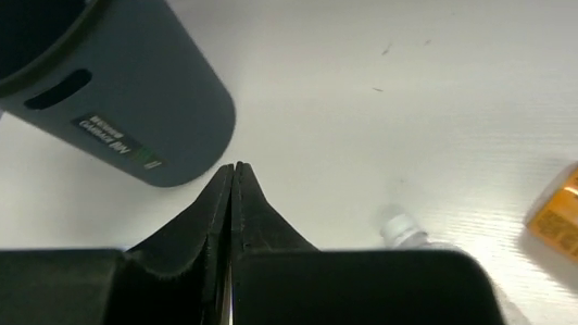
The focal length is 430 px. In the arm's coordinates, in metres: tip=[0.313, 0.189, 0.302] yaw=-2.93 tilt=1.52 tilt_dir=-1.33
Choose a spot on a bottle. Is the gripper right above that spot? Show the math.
Bottle: pixel (402, 234)
Where the gripper would land: (386, 323)
Gap right in the picture ≈ 0.032 m
Gap up in the picture ≈ 0.055 m
Picture right, in the arm's axes = (cos(yaw), sin(yaw)) = (cos(-2.93), sin(-2.93)) = (-0.978, -0.210)
Picture up, in the arm's axes = (-sin(yaw), cos(yaw)) = (0.210, -0.978)
Move = gap right · picture right + gap up · picture up = 0.032 · (-0.978, -0.210) + 0.055 · (0.210, -0.978) = (-0.020, -0.061) m
Goal = tip + move = (0.313, 0.189) + (-0.020, -0.061) = (0.293, 0.128) m
Length of the move = √((-0.020)² + (-0.061)²) = 0.064 m
Lined up (within 0.02 m)? 0.064 ≥ 0.02, so no
